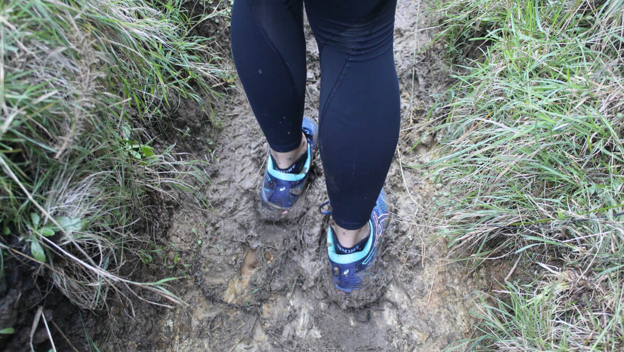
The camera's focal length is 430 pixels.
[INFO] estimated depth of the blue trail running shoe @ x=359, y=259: 88 centimetres
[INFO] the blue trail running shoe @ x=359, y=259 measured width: 11 centimetres
